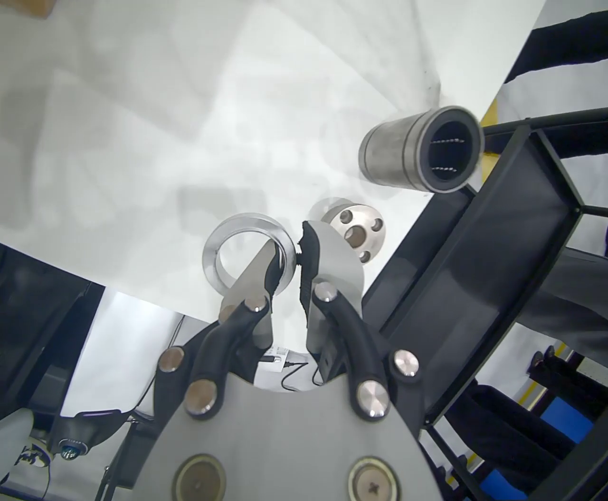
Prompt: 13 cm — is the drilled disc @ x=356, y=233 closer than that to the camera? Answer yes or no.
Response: no

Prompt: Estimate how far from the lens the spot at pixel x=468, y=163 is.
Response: about 14.0 cm

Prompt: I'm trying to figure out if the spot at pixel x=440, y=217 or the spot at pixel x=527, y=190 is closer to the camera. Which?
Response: the spot at pixel x=527, y=190

